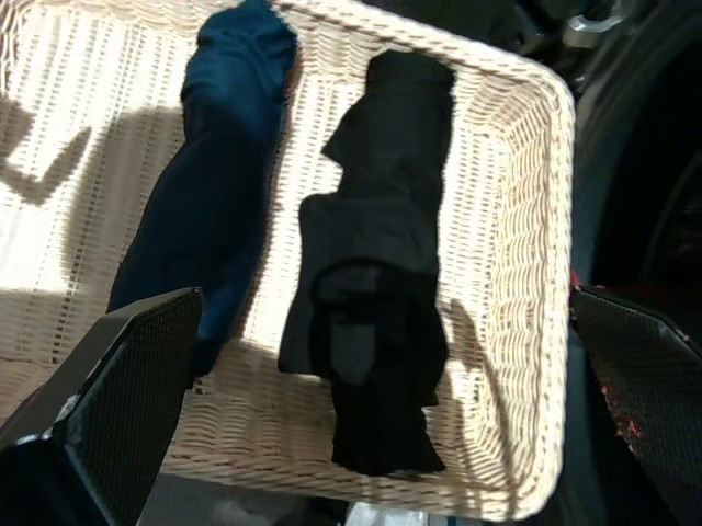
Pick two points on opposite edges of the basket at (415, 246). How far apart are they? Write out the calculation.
Actual span ≈ 32.8 cm
Opposite edges: (353, 499), (467, 41)
Apparent span = √((467 - 353)² + (499 - 41)²) = 472 px
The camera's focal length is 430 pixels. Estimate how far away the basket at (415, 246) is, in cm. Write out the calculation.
Distance from the camera = focal length · actual span / apparent span = 430 · 32.8 / 472 = 29.9 cm
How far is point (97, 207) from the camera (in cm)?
32.1
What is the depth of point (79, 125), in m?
0.33
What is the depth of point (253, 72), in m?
0.31
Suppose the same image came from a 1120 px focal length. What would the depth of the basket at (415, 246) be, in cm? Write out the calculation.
Distance from the camera = focal length · actual span / apparent span = 1120 · 32.8 / 472 = 77.8 cm
